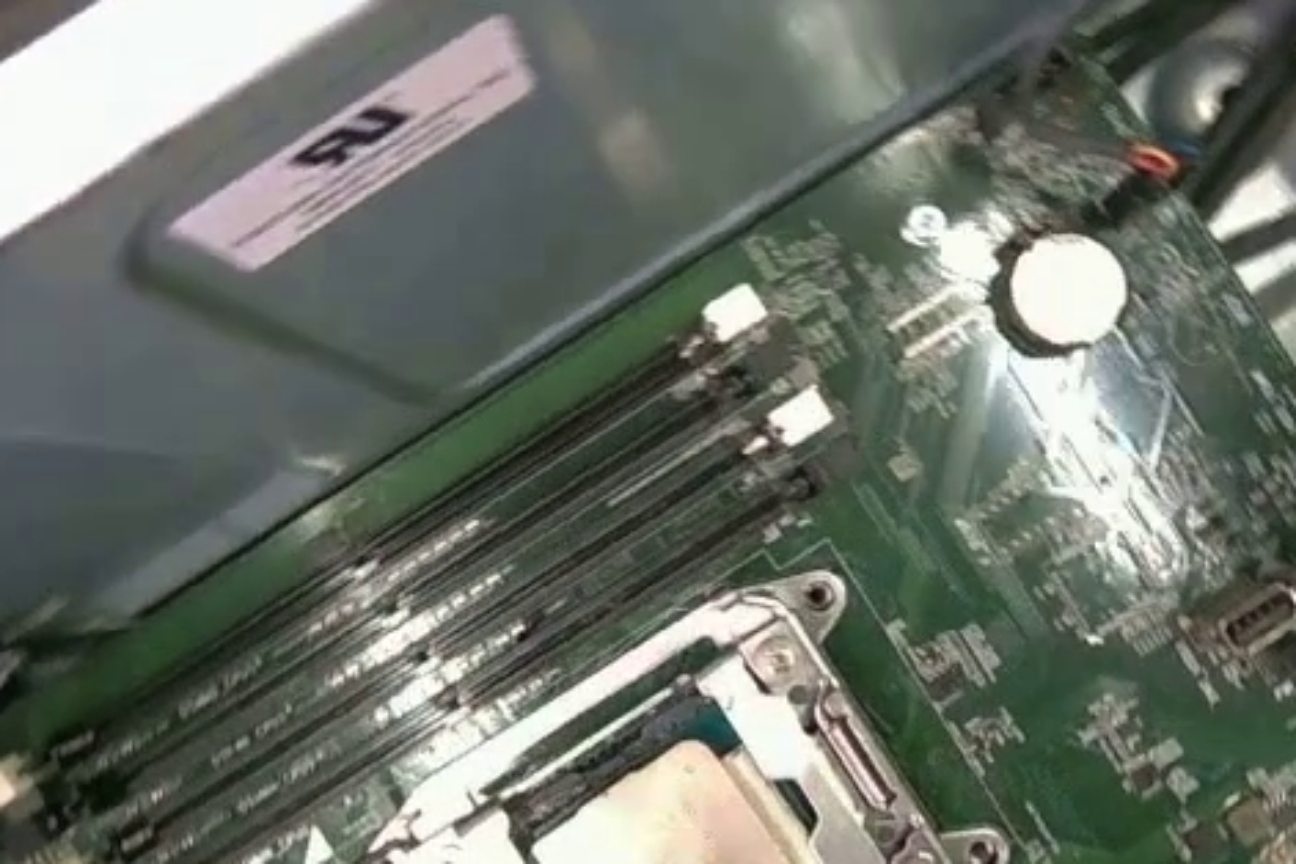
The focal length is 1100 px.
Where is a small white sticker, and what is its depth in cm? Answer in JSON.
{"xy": [452, 92], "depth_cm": 9.0}
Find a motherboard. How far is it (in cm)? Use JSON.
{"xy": [931, 573], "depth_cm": 20.1}
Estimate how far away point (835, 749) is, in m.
0.197
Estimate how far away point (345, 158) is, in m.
0.090
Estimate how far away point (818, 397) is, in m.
0.182
